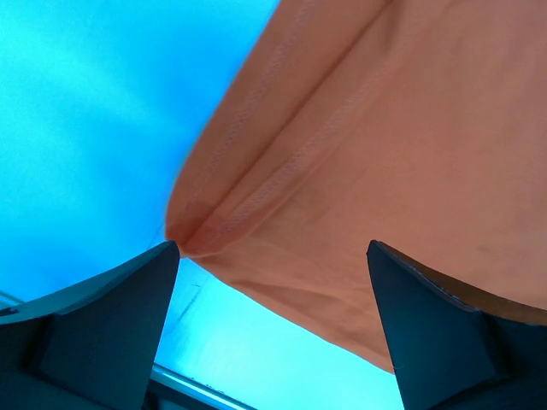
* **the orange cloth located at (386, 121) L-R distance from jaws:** Right: 7 cm.
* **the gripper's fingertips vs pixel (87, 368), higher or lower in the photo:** Higher.
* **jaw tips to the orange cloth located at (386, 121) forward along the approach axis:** 8 cm.
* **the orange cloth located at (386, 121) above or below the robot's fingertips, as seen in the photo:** Above.
